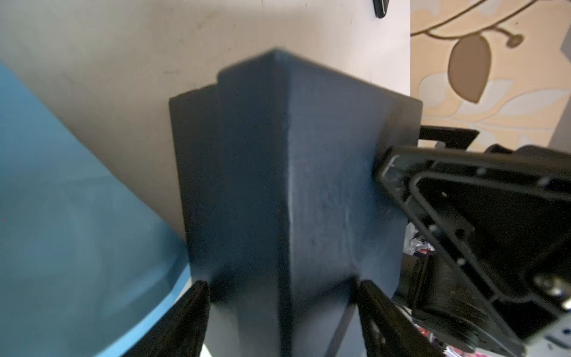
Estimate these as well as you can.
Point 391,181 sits 8.7 centimeters from the camera.
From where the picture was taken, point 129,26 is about 7.8 centimeters away.
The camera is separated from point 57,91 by 6.7 centimeters.
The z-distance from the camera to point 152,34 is 8.4 centimeters.
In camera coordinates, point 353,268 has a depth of 9.0 centimeters.
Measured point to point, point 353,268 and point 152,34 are 12.9 centimeters apart.
